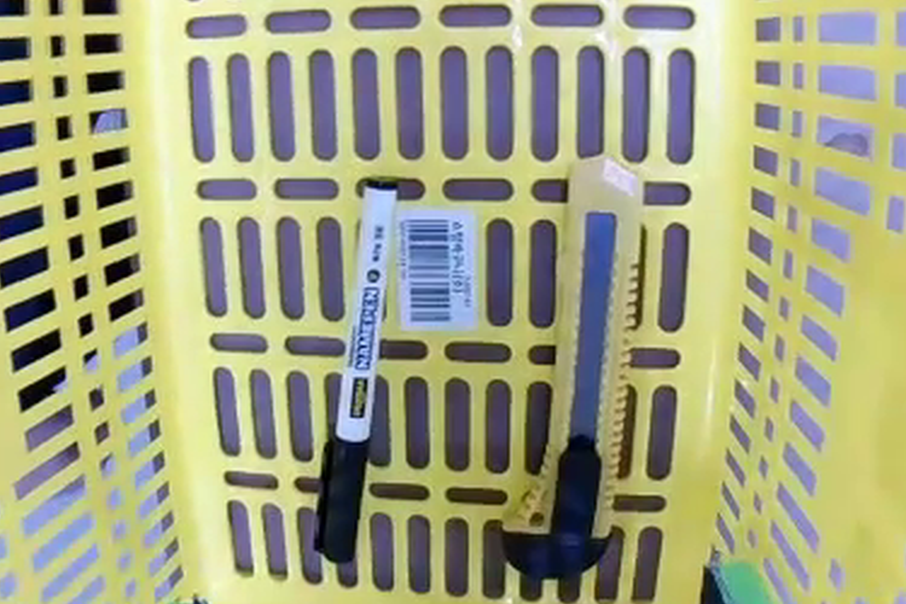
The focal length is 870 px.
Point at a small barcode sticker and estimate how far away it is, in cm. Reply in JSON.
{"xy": [436, 240], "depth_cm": 28.3}
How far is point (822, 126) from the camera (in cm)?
19.5
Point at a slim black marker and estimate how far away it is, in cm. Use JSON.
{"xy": [344, 469], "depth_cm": 30.4}
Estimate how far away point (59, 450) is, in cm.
25.3
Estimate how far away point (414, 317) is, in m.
0.29
